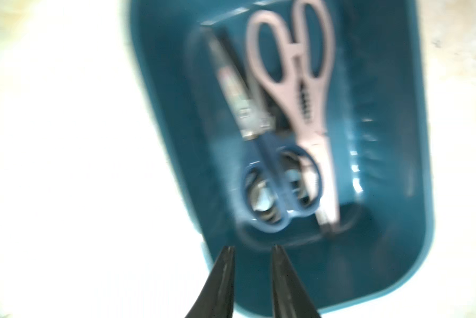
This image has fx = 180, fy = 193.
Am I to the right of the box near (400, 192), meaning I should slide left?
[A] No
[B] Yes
[A] No

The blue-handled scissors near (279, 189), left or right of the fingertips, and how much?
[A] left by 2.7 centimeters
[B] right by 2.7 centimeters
[B] right by 2.7 centimeters

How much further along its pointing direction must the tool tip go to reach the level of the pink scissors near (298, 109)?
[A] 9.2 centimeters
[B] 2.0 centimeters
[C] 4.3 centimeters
[A] 9.2 centimeters

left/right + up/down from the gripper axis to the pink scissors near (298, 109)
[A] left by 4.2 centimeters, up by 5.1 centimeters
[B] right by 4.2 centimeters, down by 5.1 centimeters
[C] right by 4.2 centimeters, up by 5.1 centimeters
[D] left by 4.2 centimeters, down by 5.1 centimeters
[C] right by 4.2 centimeters, up by 5.1 centimeters

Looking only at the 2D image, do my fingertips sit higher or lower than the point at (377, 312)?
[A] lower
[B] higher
[B] higher

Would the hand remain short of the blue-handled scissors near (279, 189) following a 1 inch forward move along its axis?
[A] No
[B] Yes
[B] Yes

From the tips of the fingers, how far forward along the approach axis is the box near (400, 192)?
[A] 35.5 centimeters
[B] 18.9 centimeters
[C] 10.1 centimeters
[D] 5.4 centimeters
[D] 5.4 centimeters

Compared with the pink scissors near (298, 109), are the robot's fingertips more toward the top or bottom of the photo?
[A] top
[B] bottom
[B] bottom

